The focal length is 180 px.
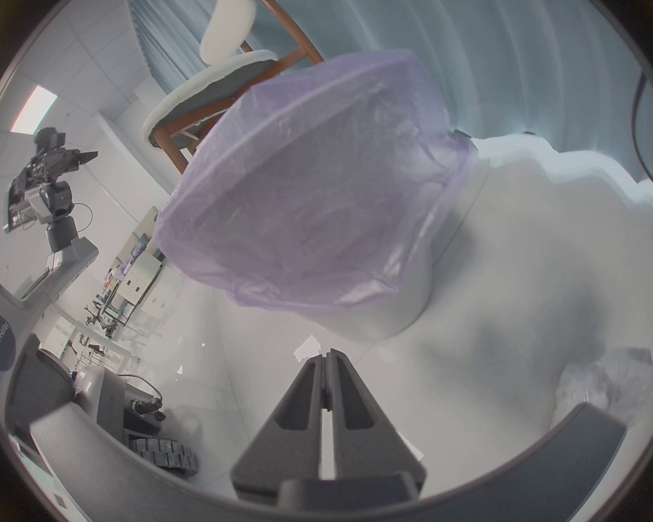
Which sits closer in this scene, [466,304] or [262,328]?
[466,304]

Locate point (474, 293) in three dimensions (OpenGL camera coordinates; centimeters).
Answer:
(18.6, -4.0, -19.2)

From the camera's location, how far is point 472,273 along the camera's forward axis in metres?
0.208

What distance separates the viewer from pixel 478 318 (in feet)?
0.567

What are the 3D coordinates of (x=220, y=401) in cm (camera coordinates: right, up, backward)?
(-20.8, -27.4, -27.7)

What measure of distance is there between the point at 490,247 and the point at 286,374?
0.360 m

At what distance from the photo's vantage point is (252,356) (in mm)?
316

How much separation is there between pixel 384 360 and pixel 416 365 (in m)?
0.038

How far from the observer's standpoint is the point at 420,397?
157mm

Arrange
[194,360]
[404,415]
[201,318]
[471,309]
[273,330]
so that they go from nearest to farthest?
[404,415] → [471,309] → [273,330] → [194,360] → [201,318]

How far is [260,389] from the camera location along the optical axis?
0.848 ft

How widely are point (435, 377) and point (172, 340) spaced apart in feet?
2.740

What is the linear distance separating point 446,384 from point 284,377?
0.224 metres

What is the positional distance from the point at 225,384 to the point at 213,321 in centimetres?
22.8

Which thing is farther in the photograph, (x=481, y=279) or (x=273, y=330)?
(x=273, y=330)

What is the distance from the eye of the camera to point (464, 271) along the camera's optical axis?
0.711ft

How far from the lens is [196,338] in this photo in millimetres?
466

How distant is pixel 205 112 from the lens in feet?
1.009

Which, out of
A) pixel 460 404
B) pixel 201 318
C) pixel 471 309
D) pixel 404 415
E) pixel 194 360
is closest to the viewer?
pixel 460 404

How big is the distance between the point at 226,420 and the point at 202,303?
469mm

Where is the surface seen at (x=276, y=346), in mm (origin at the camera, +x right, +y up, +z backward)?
(-87, -151, -302)

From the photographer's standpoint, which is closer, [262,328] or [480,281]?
[480,281]

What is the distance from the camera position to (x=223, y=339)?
39.6 cm
